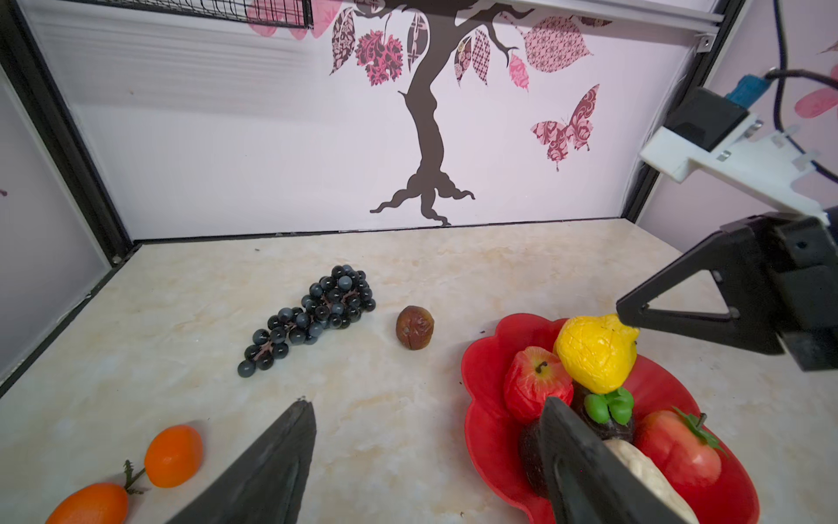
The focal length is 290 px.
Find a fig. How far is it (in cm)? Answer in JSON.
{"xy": [414, 324], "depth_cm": 36.8}
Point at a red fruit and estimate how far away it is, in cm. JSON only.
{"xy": [673, 439], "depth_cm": 25.9}
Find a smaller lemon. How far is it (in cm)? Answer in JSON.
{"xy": [595, 346], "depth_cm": 23.5}
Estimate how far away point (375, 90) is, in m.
0.54
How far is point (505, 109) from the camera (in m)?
0.63
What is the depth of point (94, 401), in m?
0.30
